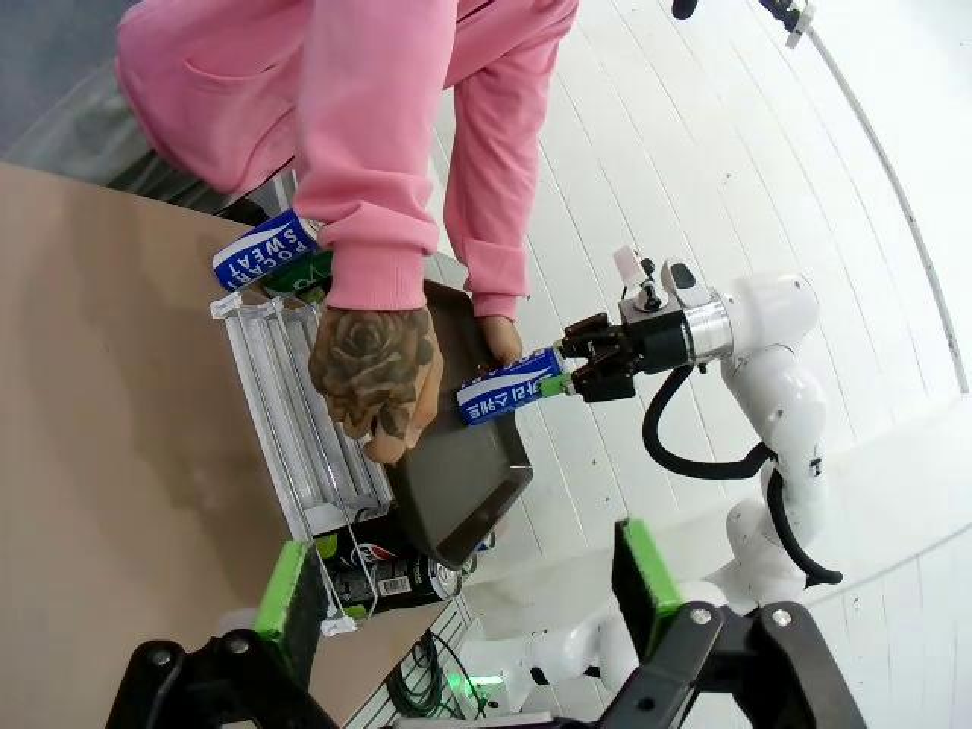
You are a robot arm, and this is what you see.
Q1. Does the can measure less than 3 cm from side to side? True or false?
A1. False

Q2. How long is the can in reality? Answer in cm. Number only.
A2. 13.2

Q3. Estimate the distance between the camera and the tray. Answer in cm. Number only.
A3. 63.3

